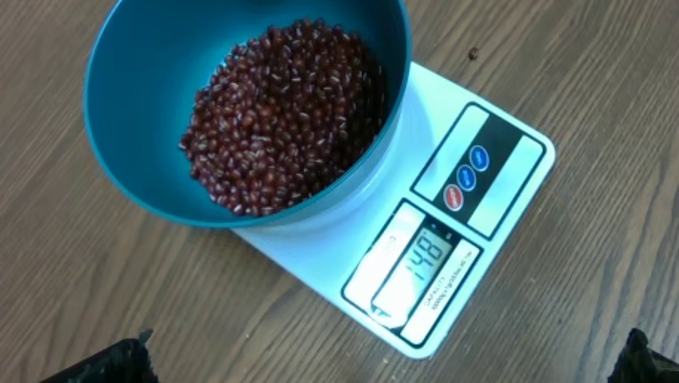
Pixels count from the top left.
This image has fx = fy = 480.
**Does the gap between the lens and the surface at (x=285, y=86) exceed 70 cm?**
No.

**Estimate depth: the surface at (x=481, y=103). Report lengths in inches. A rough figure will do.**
Approximately 11 in.

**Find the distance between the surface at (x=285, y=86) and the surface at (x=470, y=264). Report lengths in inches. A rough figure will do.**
Approximately 6 in.

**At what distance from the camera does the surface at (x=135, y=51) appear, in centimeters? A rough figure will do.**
Approximately 28 cm.

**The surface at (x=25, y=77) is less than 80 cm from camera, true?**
Yes.

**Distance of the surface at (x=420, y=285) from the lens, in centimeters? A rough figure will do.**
Approximately 27 cm.

